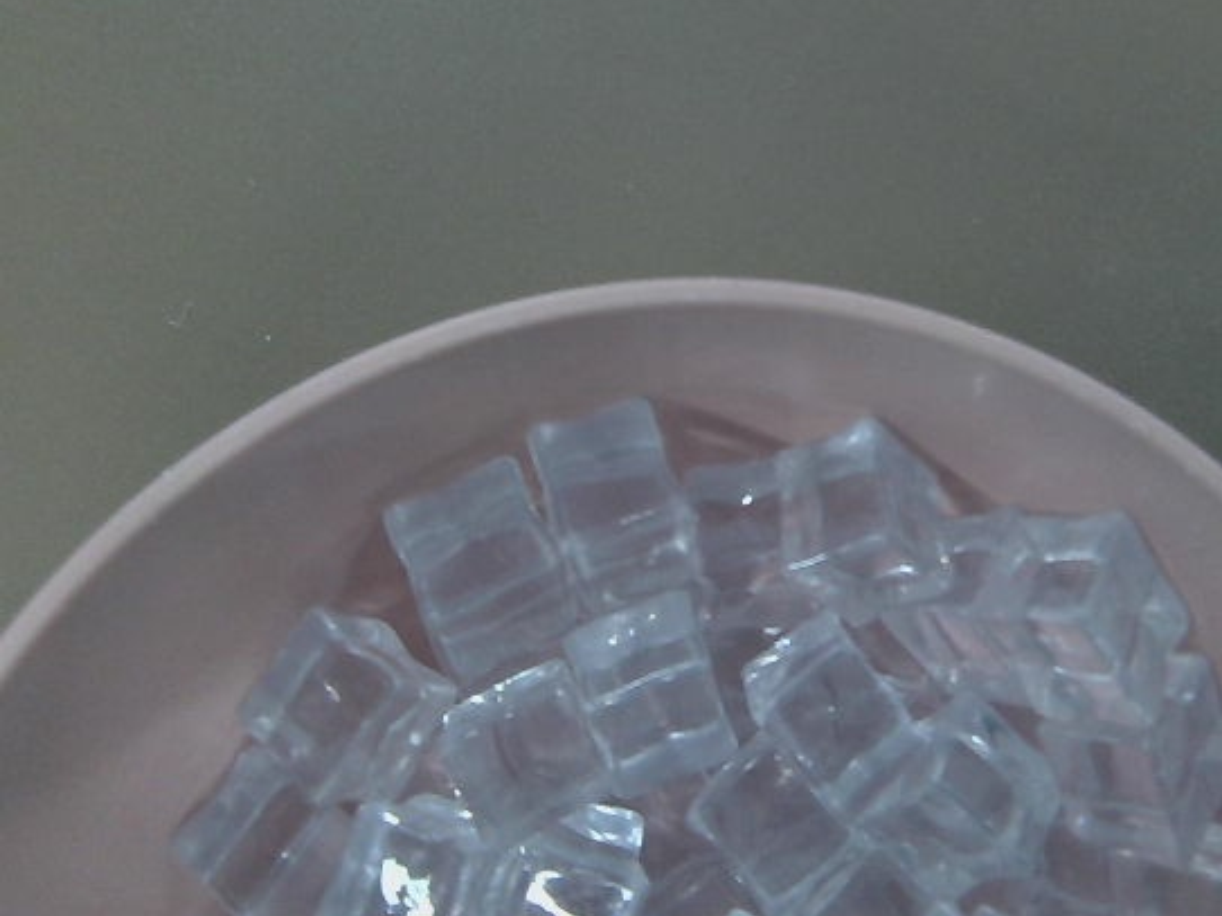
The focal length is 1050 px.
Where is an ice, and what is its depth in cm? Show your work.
Position in the image: (347, 710)
Edges: (275, 660), (416, 760)
Apparent size = sqrt((416 - 275)^2 + (760 - 660)^2) = 173 px
Actual size: about 2.7 cm
Depth = focal length * actual size / apparent size = 1050 * 2.7 / 173 = 16.4 cm
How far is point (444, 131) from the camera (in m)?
0.24
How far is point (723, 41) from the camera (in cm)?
25.0
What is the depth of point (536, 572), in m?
0.16
